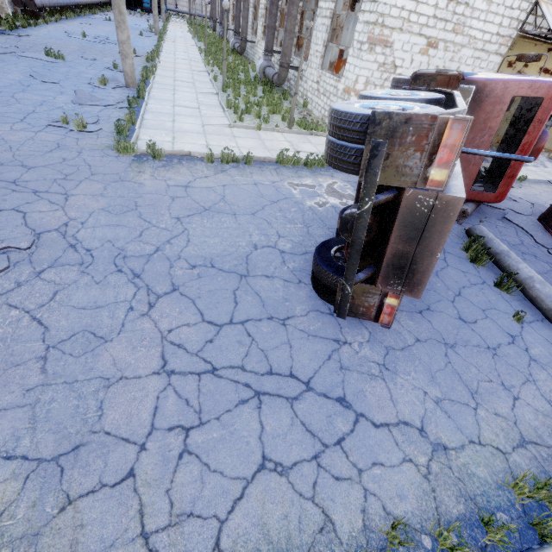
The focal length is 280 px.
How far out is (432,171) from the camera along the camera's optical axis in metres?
2.78

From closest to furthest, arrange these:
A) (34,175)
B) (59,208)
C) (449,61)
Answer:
(59,208)
(34,175)
(449,61)

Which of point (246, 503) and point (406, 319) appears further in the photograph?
point (406, 319)

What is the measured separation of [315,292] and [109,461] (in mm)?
3348

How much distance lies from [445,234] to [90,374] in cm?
425

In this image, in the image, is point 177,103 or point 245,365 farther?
point 177,103

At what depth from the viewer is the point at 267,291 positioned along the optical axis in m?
4.47

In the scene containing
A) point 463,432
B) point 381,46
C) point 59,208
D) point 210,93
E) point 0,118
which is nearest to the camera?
point 463,432

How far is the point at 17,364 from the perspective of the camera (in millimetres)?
3047

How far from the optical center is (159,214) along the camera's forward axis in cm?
555

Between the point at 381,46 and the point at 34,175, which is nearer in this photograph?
the point at 34,175

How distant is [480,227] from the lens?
6.66m

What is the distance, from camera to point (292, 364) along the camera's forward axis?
360 cm

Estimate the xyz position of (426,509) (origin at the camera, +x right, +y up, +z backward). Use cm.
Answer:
(147, -227, -269)

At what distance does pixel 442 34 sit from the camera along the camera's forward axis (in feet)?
34.2

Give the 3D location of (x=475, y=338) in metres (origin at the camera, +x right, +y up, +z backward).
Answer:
(3.24, -1.01, -4.47)

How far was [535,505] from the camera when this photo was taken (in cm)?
287

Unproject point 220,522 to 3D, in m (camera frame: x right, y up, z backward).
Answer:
(-0.48, -2.12, -2.38)

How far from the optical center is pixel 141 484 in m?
2.48

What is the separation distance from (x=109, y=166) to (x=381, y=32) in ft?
34.3

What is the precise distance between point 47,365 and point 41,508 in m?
1.39

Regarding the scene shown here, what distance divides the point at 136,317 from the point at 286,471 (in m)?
2.61

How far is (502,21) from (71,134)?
15.8 m
